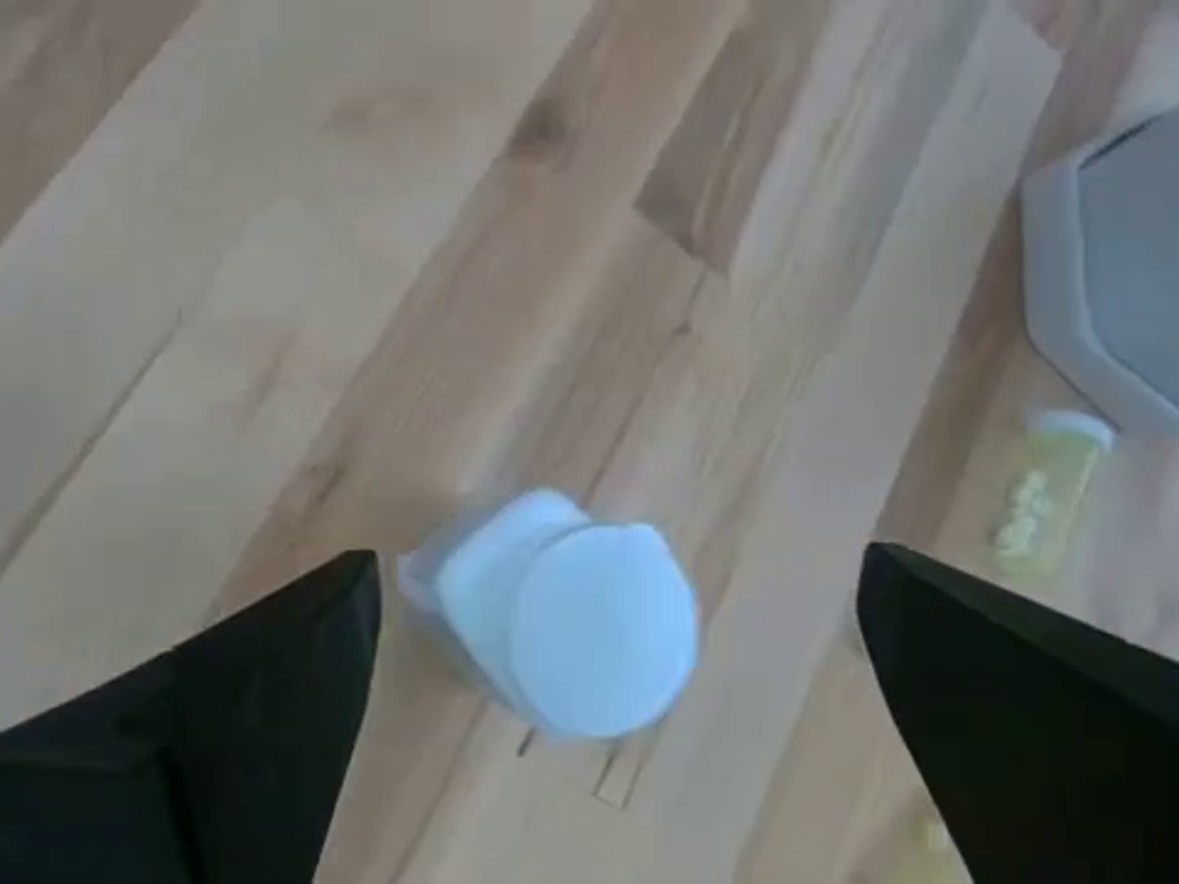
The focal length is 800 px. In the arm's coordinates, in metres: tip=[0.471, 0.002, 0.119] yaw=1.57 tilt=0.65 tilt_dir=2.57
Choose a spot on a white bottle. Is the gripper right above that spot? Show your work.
White bottle: at (561, 615)
Going straight down, the gripper lands at: (526, 587)
Offset right in the image ≈ 0.006 m
Offset up in the image ≈ -0.005 m
Image right, in the arm's axes = (cos(yaw), sin(yaw)) = (cos(1.57), sin(1.57)) = (0.001, 1.000)
Image up, in the arm's axes = (-sin(yaw), cos(yaw)) = (-1.000, 0.001)
Move = offset right × image right + offset up × image up = 0.006 × (0.001, 1.000) + (-0.005) × (-1.000, 0.001) = (0.005, 0.006) m
Target = tip + move = (0.471, 0.002) + (0.005, 0.006) = (0.476, 0.008) m
Length of the move = √(0.005² + 0.006²) = 0.008 m
Lined up (within 0.02 m)? 0.008 < 0.02, so yes
